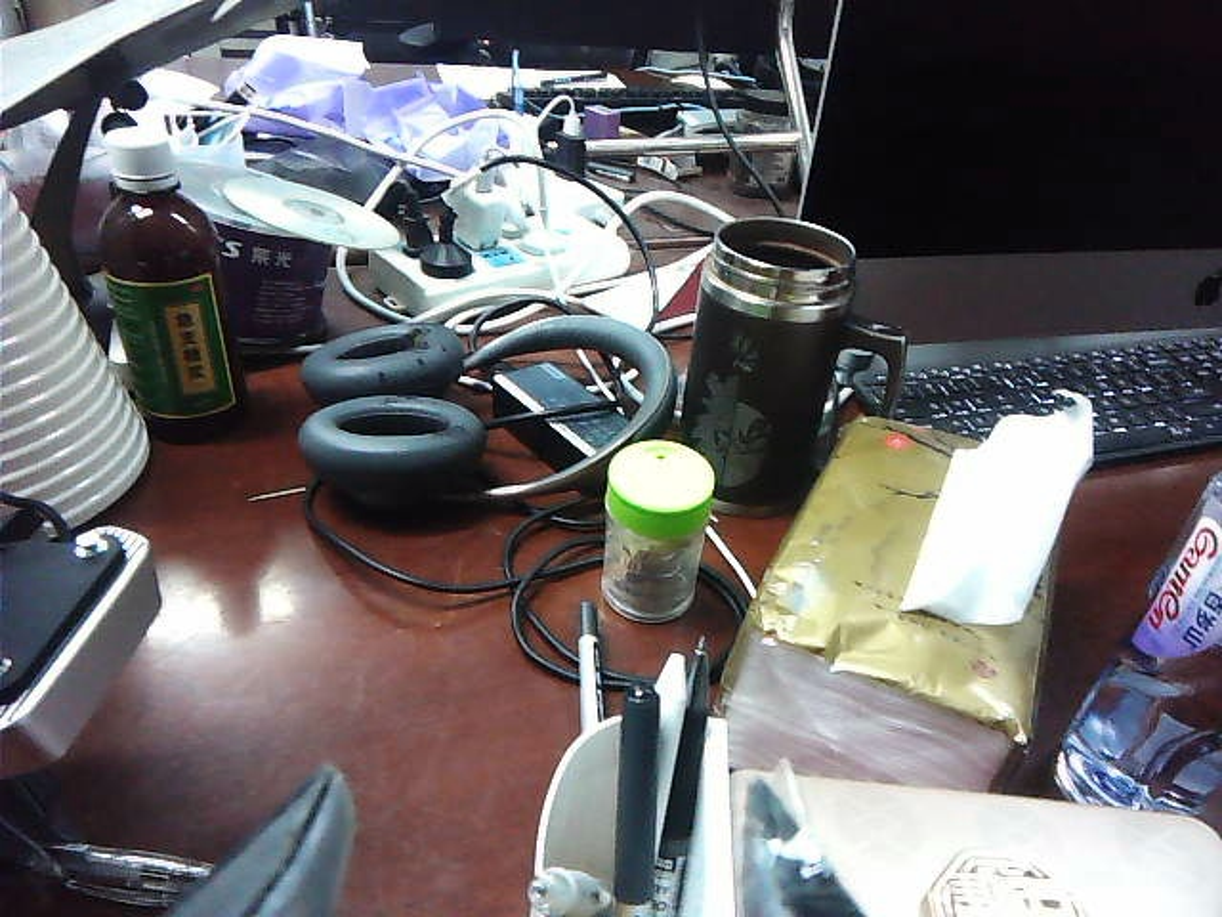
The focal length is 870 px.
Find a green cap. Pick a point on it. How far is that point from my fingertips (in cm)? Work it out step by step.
Where the fingertips would meet: at (540, 793), depth ≈ 9.6 cm
Green cap: at (659, 482), depth ≈ 40.4 cm
Ahead = object depth - fingertip depth = 40.4 - 9.6 = 30.8 cm
Right of the fingertips ≈ 2.6 cm
Down from the fingertips ≈ -2.5 cm
Total distance = sqrt(ahead^2 + right^2 + down^2) = sqrt(30.8^2 + 2.6^2 + (-2.5)^2) = 31.0 cm
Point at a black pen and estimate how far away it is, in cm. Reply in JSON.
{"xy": [638, 726], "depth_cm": 23.4}
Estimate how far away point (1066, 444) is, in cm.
36.2
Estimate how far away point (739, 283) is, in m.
0.447
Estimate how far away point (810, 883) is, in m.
0.079
